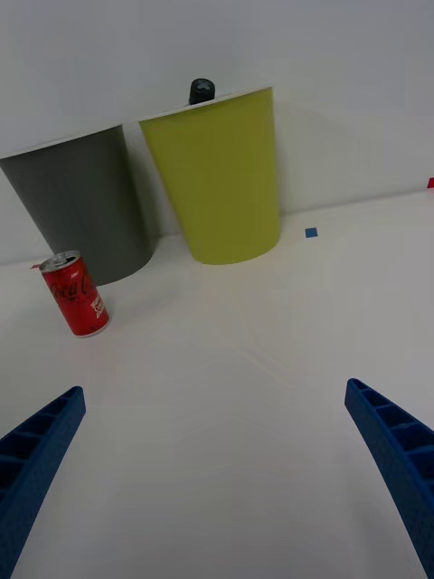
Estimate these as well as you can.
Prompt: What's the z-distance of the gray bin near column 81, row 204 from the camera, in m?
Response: 0.53 metres

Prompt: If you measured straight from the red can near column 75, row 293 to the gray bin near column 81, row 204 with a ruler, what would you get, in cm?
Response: 16 centimetres

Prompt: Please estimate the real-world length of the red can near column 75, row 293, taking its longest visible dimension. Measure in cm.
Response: 11 centimetres

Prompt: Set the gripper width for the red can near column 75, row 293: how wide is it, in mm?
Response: 52 millimetres

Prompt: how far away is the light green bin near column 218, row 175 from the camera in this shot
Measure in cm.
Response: 48 centimetres

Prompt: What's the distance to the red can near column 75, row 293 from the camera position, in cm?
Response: 44 centimetres

